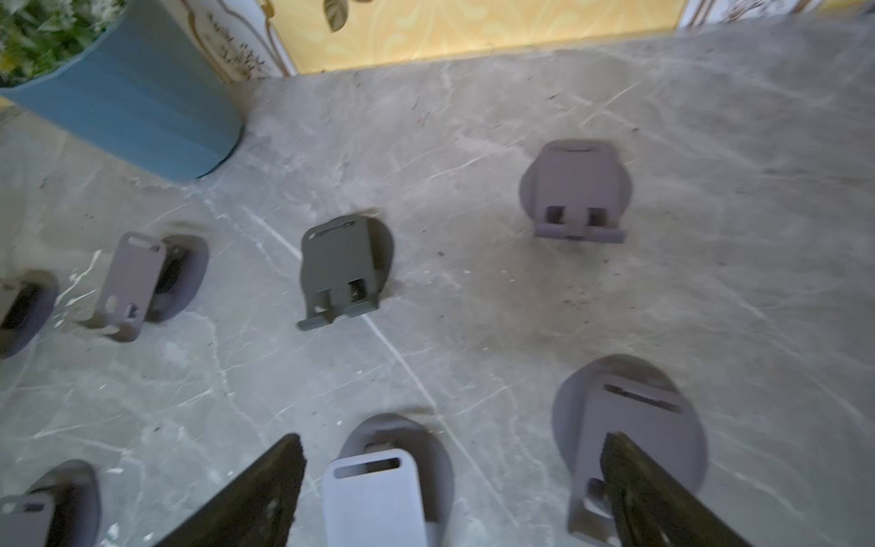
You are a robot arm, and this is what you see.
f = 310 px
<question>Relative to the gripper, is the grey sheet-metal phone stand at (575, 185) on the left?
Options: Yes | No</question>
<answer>No</answer>
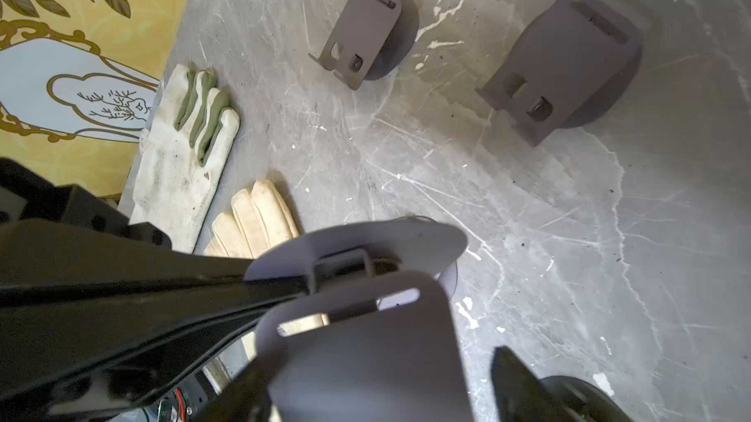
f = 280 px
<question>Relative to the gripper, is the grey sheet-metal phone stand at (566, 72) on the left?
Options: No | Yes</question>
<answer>No</answer>
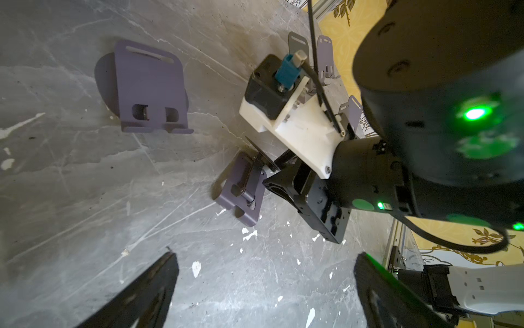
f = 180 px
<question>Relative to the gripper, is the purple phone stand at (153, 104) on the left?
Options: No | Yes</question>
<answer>Yes</answer>
